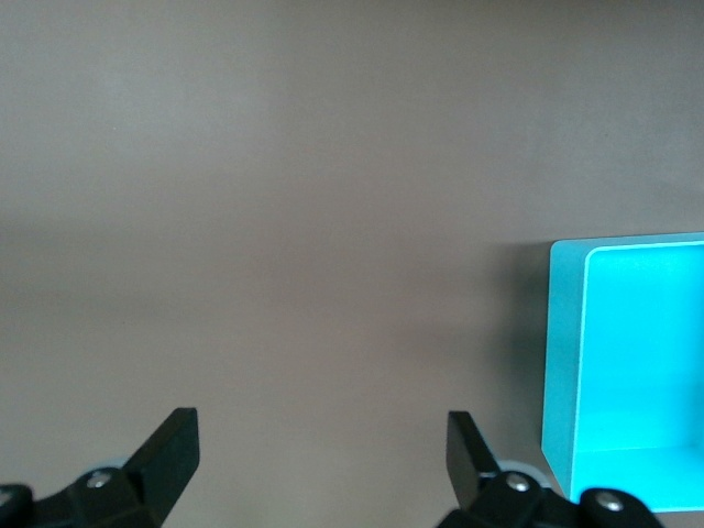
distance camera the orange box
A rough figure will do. I can't see the orange box here.
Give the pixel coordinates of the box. (627, 364)
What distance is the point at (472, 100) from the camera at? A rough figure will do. ~49 cm
